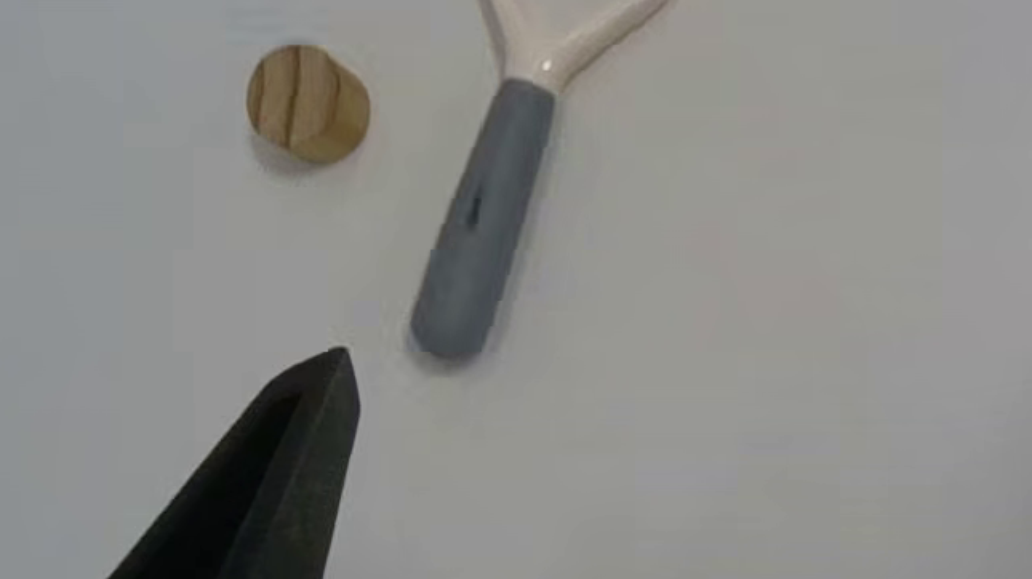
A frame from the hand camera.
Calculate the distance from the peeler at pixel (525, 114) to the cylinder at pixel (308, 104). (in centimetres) Around 6.9 cm
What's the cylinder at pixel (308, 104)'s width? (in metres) Around 0.038 m
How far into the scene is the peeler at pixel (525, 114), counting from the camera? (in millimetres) Around 305 mm
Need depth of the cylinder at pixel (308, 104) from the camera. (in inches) Around 12.4 in
